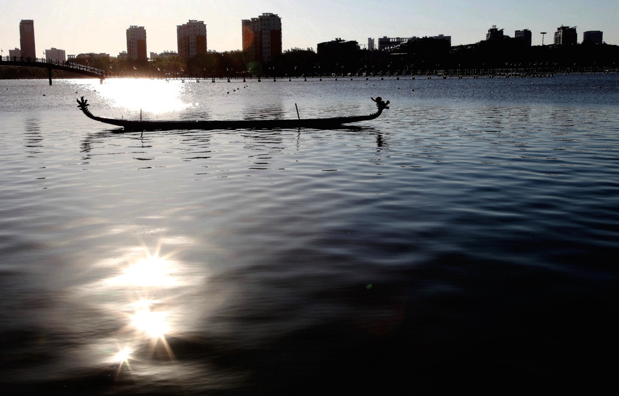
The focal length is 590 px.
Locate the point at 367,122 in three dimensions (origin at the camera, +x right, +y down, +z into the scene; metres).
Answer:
(4.17, -5.40, 41.84)

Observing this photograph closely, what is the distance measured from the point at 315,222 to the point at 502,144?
57.2 ft

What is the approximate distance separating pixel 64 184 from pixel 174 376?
13.7m

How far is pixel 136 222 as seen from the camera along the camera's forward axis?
13.0 meters

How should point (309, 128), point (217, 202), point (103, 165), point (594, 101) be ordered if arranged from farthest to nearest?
point (594, 101) > point (309, 128) > point (103, 165) > point (217, 202)

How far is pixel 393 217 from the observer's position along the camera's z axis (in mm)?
13008

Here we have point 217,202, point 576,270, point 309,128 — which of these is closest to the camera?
point 576,270

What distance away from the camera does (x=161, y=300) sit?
8.24 meters

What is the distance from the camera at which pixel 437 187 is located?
1669 centimetres

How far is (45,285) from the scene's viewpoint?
8961mm

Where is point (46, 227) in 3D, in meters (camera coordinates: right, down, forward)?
(-5.71, 0.63, 12.70)

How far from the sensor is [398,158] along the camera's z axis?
23359 mm

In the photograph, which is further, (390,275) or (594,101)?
(594,101)

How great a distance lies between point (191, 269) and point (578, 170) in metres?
14.6

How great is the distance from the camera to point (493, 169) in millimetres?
19812

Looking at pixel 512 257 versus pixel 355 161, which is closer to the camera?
pixel 512 257

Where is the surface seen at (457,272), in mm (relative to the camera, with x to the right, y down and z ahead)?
(2341, 1182, 9242)

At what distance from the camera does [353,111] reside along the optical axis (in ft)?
189

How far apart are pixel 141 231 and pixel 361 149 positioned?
1605 centimetres

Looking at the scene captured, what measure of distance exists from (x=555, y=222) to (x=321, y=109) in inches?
1995

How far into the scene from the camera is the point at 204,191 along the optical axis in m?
16.5

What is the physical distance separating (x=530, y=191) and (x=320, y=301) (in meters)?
9.83
